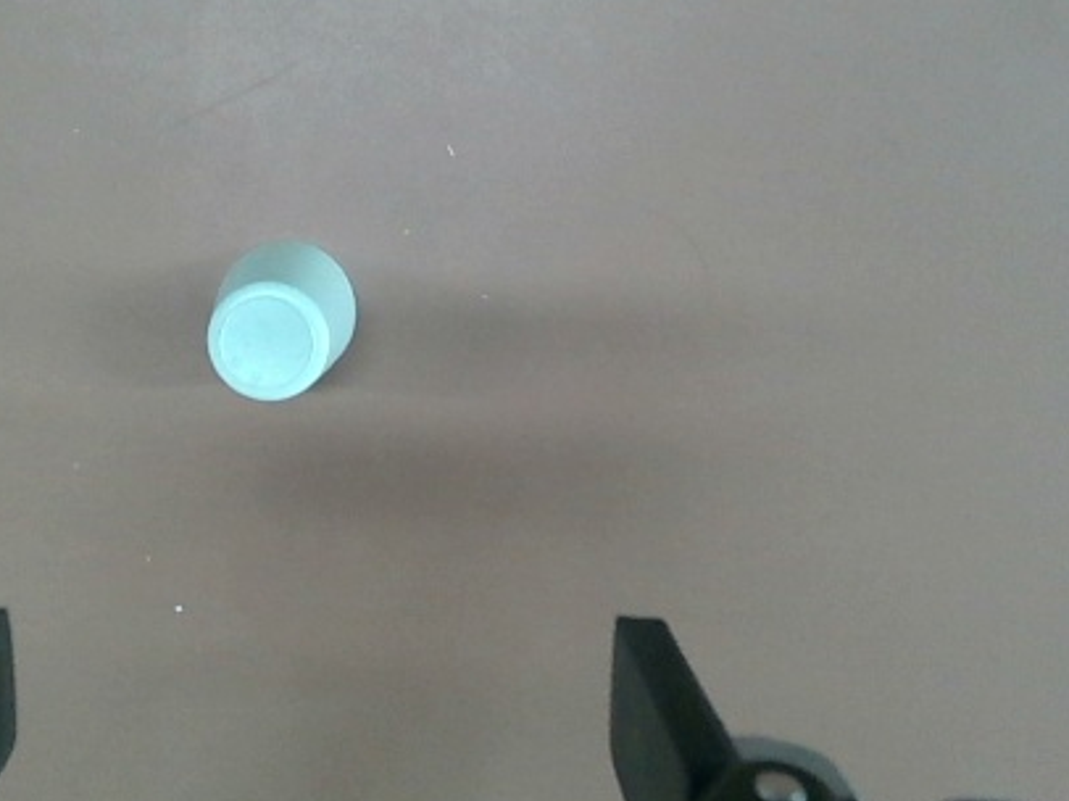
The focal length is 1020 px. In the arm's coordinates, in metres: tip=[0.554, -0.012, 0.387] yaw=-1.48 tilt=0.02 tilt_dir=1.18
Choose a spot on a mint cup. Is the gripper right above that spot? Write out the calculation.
Mint cup: at (283, 325)
Spot straight below the gripper: (375, 302)
Offset right in the picture ≈ -0.040 m
Offset up in the picture ≈ 0.002 m
Picture right, in the arm's axes = (cos(yaw), sin(yaw)) = (cos(-1.48), sin(-1.48)) = (0.091, -0.996)
Picture up, in the arm's axes = (-sin(yaw), cos(yaw)) = (0.996, 0.091)
Move = offset right × picture right + offset up × picture up = -0.040 × (0.091, -0.996) + 0.002 × (0.996, 0.091) = (-0.002, 0.040) m
Target = tip + move = (0.554, -0.012) + (-0.002, 0.040) = (0.552, 0.028) m
Length of the move = √((-0.002)² + 0.040²) = 0.040 m
Lined up (within 0.02 m)? 0.040 ≥ 0.02, so no
